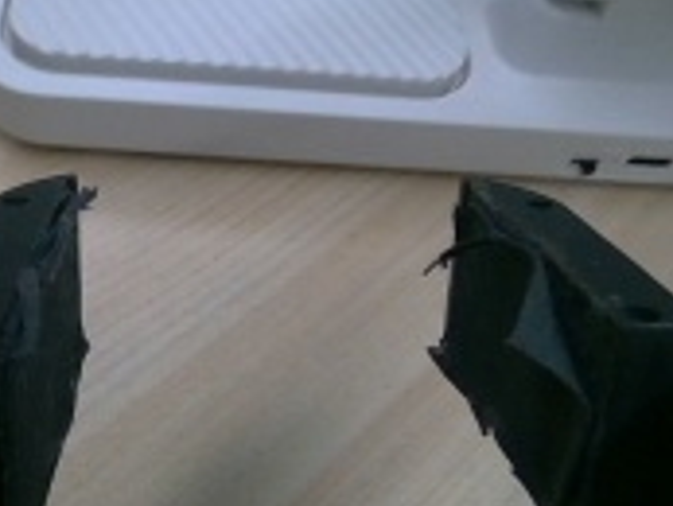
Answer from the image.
lens-to-spot at pixel [285, 138] distance ... 0.161 m
the spot at pixel [266, 344] distance to camera ... 0.146 m
range the spot at pixel [266, 344] to the spot at pixel [305, 422] ... 0.015 m
sensor-to-spot at pixel [305, 422] distance ... 0.140 m
measured distance the spot at pixel [99, 239] to the spot at pixel [355, 72] ... 0.057 m
the spot at pixel [157, 356] depth from viewpoint ... 0.140 m
the spot at pixel [99, 239] depth (from camera) ... 0.149 m
